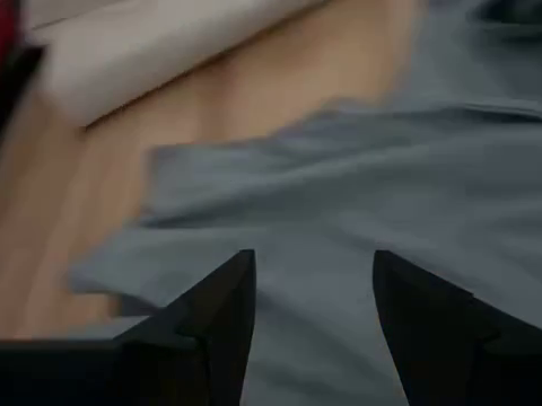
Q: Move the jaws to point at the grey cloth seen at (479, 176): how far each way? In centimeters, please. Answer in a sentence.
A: Adjust 9 centimetres to the right and 0 centimetres up.
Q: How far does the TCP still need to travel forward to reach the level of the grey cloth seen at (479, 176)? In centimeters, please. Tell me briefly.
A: Still 9 centimetres.
